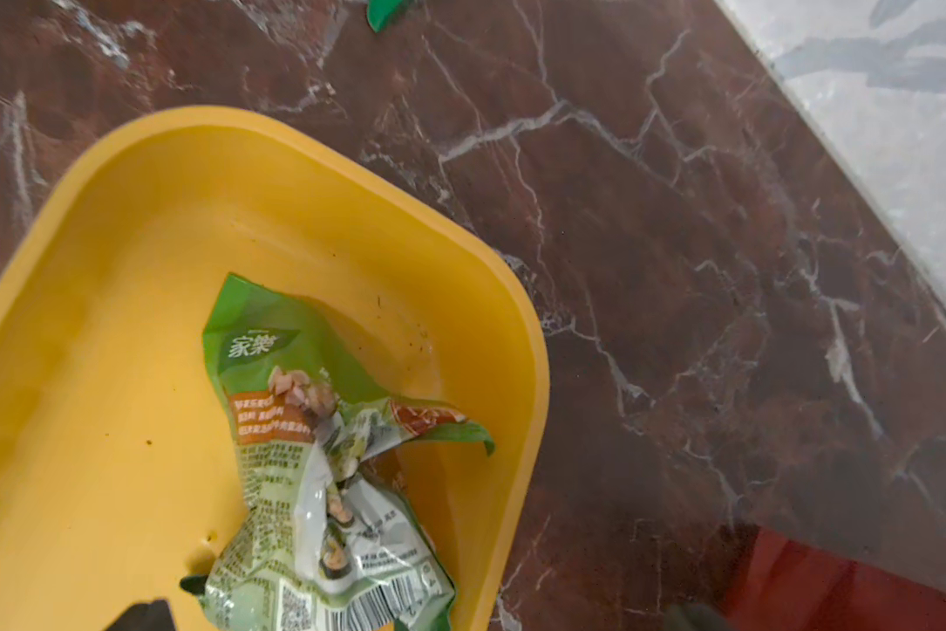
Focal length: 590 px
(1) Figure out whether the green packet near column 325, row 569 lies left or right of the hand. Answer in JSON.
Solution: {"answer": "left"}
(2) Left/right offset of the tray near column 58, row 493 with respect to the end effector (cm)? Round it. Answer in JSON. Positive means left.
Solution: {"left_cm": 12}
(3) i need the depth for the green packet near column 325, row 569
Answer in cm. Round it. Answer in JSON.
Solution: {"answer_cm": 17}
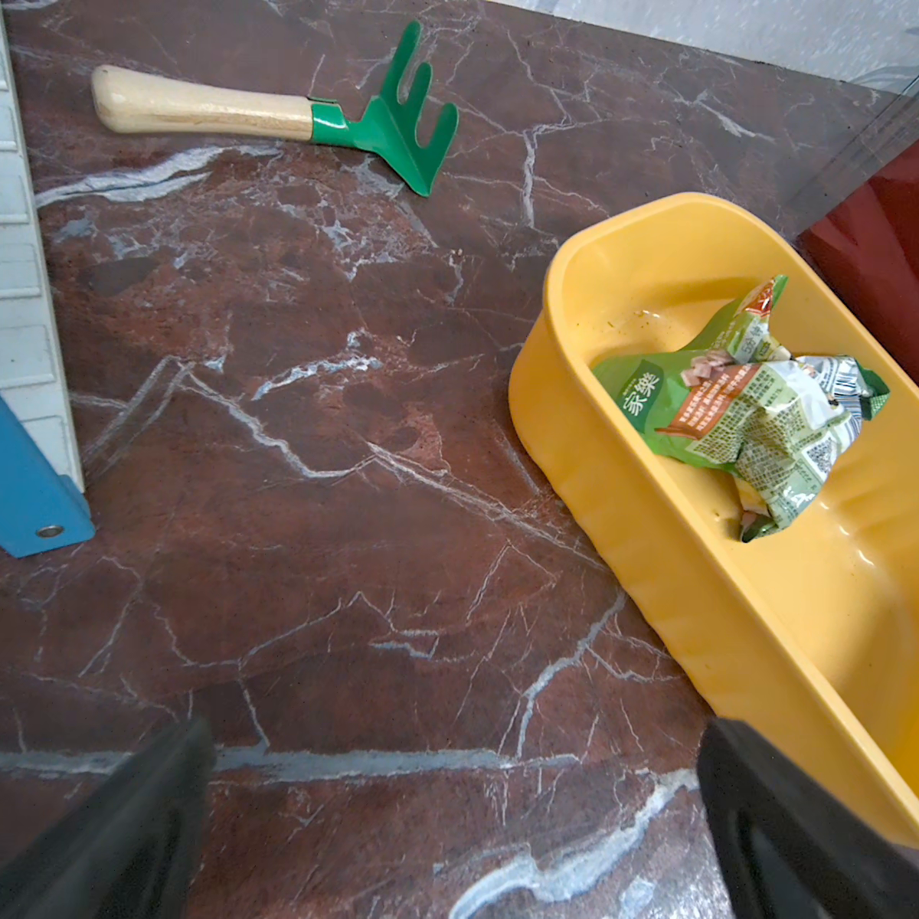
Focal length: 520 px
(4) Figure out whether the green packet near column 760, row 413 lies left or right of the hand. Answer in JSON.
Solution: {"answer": "right"}
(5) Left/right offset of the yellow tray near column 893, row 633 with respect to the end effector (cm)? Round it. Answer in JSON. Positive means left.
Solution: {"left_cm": -22}
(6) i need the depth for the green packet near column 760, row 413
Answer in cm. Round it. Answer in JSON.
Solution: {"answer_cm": 21}
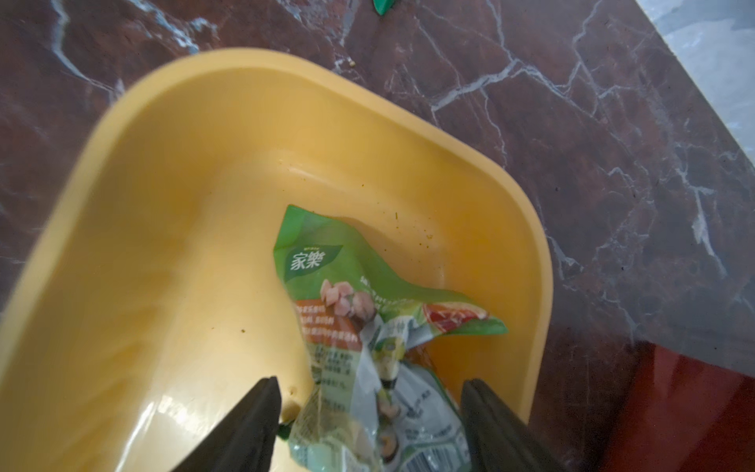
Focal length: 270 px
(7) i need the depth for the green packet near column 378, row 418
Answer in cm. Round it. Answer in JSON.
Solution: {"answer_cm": 9}
